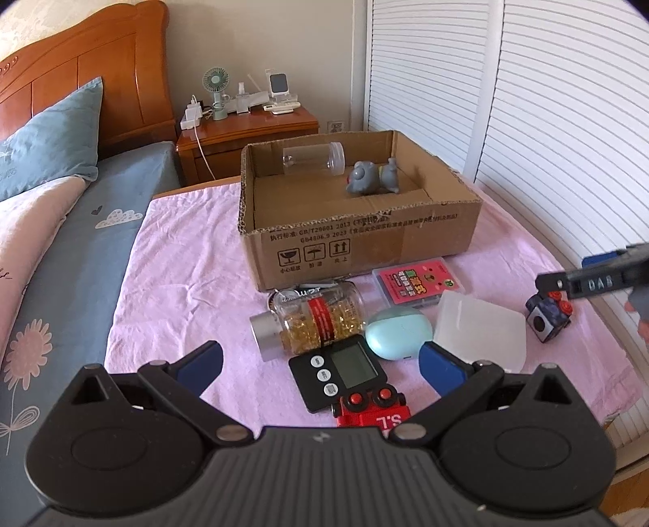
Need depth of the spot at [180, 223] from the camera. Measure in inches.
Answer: 15.8
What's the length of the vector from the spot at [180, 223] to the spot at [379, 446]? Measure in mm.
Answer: 422
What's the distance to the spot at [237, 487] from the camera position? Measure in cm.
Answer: 4.3
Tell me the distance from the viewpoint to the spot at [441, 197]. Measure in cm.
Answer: 37.1
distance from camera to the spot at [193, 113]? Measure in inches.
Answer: 36.1
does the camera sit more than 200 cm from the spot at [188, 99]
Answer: no
